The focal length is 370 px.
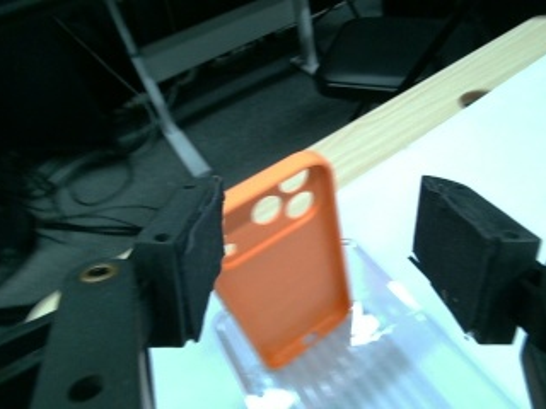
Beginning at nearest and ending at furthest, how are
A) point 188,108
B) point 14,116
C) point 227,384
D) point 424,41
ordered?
1. point 227,384
2. point 424,41
3. point 14,116
4. point 188,108

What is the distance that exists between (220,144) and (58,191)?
0.678 meters

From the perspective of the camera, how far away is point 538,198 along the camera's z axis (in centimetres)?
30.5

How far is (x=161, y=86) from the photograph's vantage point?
5.430 feet

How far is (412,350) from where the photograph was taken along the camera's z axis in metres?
0.245

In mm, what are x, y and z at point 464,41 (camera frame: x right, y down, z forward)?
(507, -431, 940)

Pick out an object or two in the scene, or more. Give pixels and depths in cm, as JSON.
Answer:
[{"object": "case", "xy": [285, 256], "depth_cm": 20.4}]

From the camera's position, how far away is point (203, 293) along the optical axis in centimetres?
9.0

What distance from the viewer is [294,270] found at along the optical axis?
0.215 metres

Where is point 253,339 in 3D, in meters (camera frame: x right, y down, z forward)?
(-0.012, 0.084, 0.232)

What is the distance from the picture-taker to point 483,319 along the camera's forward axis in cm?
7.7

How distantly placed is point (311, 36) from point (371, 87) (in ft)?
3.084

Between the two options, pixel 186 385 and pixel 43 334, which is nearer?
pixel 43 334

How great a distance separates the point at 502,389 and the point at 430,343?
0.156ft

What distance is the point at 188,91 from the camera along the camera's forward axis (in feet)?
6.225

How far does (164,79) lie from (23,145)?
0.632 m

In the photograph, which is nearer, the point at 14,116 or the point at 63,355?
the point at 63,355

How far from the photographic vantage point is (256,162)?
1.418 meters
